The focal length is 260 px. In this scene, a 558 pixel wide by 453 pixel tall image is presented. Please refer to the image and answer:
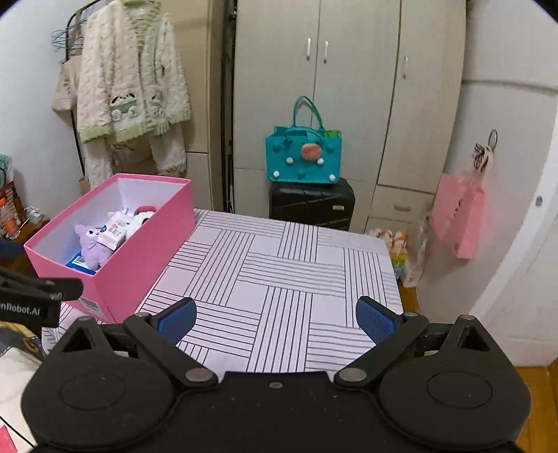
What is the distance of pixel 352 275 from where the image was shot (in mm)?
451

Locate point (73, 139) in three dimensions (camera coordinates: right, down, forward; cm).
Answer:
(-118.3, -60.3, 109.3)

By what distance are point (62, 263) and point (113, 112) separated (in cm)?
69.4

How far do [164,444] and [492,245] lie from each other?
0.993m

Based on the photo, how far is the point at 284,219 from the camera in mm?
1091

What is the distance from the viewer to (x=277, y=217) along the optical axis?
1090 mm

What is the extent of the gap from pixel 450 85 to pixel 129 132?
141.5 cm

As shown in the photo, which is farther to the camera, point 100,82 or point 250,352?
point 100,82

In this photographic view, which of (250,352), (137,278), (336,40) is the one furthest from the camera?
(336,40)

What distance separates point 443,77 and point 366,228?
0.899m

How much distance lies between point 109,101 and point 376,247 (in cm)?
101.8

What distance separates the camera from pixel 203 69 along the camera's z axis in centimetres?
103.3

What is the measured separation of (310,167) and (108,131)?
80.2 centimetres

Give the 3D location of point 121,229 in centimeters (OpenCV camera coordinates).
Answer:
(-27.7, -2.3, 41.1)

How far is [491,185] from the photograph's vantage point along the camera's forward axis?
2.224 feet

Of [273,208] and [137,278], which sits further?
[273,208]

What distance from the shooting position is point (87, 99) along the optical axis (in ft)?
2.101

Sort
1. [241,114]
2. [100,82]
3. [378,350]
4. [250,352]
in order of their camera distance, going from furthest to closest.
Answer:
1. [241,114]
2. [100,82]
3. [250,352]
4. [378,350]

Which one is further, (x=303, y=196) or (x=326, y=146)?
(x=303, y=196)

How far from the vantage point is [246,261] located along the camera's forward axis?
0.462 metres

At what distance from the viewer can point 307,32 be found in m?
0.816

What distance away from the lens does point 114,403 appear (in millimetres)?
40

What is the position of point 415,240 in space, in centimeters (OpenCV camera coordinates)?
(72.7, -1.1, 121.2)
